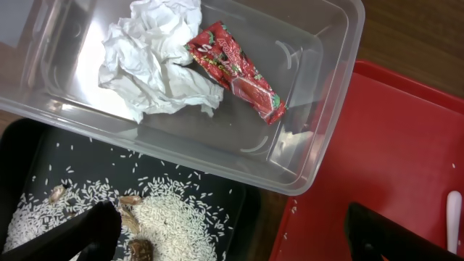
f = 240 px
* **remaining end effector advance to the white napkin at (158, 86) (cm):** 16.7
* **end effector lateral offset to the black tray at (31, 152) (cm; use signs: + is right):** -22.3
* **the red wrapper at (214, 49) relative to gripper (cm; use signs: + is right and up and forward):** [-2.0, 3.7, 21.5]
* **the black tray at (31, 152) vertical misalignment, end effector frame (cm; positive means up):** -6.3
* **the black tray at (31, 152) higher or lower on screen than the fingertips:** higher
